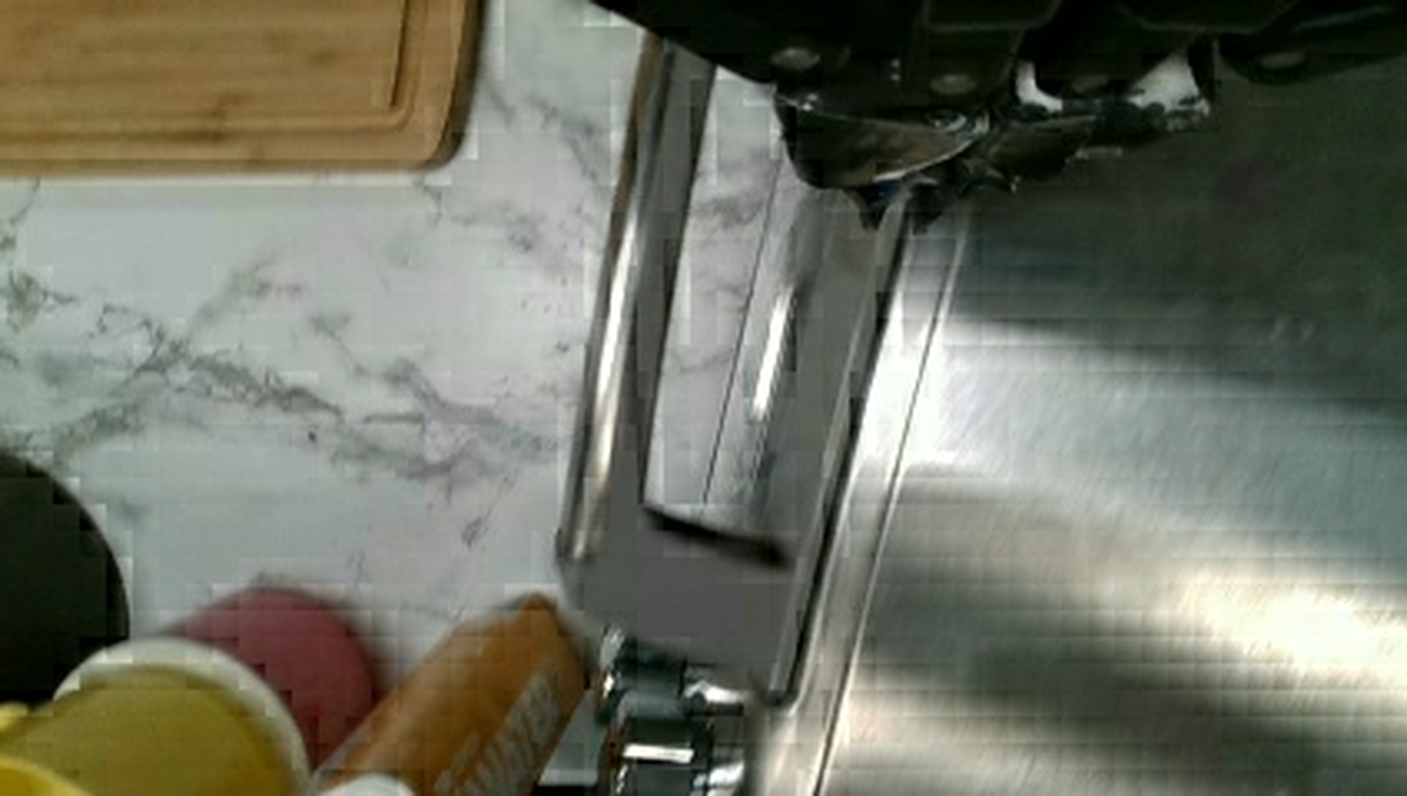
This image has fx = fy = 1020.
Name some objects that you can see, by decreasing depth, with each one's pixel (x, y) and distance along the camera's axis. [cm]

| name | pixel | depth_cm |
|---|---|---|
| black round object | [64, 601] | 46.2 |
| red round container | [293, 641] | 43.1 |
| wooden cutting board | [84, 84] | 42.6 |
| orange bottle | [482, 714] | 36.8 |
| yellow container | [141, 718] | 35.2 |

